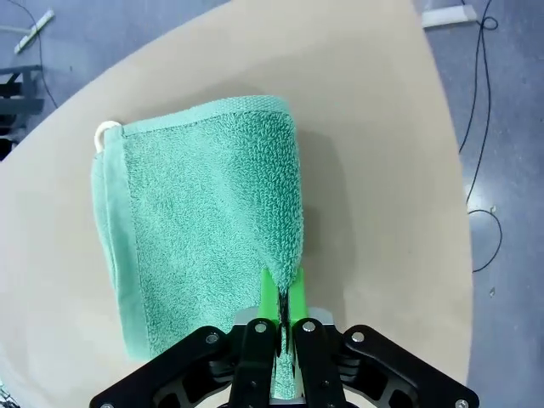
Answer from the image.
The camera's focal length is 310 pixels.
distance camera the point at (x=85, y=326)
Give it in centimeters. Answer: 29.0cm
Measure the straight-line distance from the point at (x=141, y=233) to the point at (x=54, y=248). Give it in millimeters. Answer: 187mm
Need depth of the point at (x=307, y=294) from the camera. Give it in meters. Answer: 0.202m
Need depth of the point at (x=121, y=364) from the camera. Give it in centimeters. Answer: 28.5cm
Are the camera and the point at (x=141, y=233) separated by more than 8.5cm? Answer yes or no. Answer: Yes
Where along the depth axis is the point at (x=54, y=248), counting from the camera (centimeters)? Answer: 27.5cm
